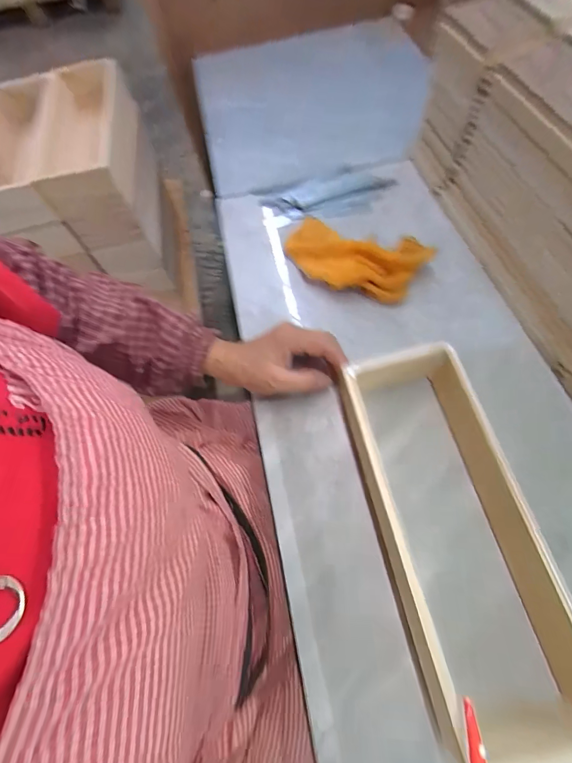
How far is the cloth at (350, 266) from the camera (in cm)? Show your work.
Edges: (286, 239), (416, 275)
True size ~ 16.6 cm
Size in pixels = sqrt((416 - 286)**2 + (275 - 239)**2) = 135 px
Focal length ~ 350 px
Distance = focal length * true size / size in pixels = 350 * 16.6 / 135 = 43.0 cm
